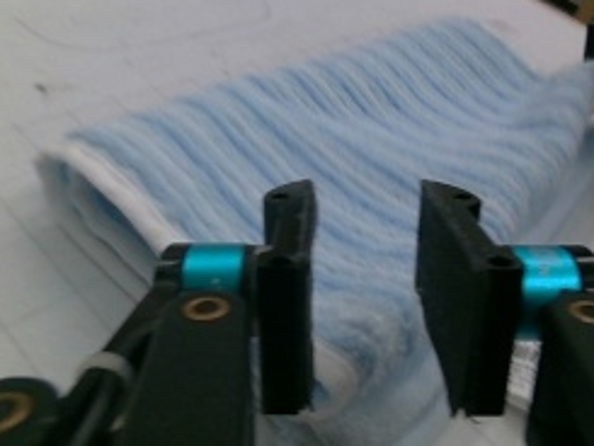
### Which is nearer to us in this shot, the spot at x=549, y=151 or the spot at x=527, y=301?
the spot at x=527, y=301

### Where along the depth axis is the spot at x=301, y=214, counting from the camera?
3.5 in

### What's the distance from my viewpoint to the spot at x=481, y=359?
3.0 in

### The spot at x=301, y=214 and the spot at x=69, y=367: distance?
3.1 in

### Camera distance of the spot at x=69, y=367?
5.1 in

